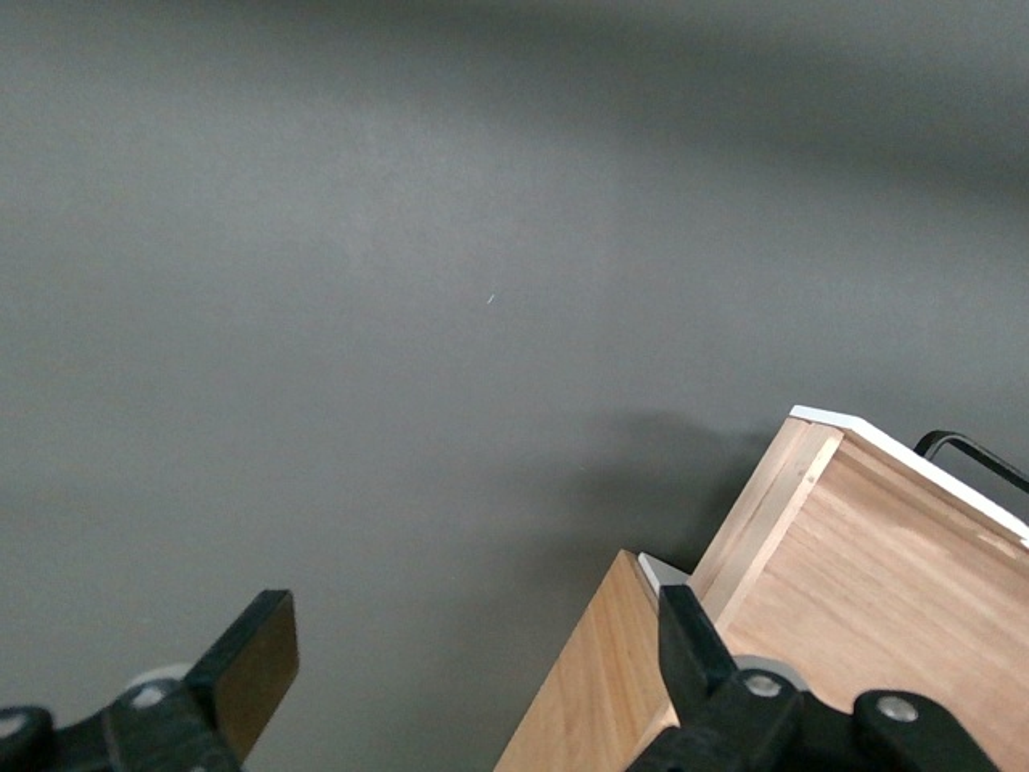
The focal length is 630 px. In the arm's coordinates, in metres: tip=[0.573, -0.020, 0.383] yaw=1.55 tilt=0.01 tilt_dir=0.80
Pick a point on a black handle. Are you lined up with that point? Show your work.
Black handle: at (934, 441)
Where the gripper would land: (503, 420)
Gap right in the picture ~ 0.294 m
Gap up in the picture ~ 0.000 m
Picture right, in the arm's axes = (cos(yaw), sin(yaw)) = (cos(1.55), sin(1.55)) = (0.021, 1.000)
Picture up, in the arm's axes = (-sin(yaw), cos(yaw)) = (-1.000, 0.021)
Move = gap right * picture right + gap up * picture up = 0.294 * (0.021, 1.000) + 0.000 * (-1.000, 0.021) = (0.006, 0.294) m
Target = tip + move = (0.573, -0.020) + (0.006, 0.294) = (0.579, 0.274) m
Length of the move = sqrt(0.006**2 + 0.294**2) = 0.294 m
Lined up (within 0.02 m)? 0.294 >= 0.02, so no
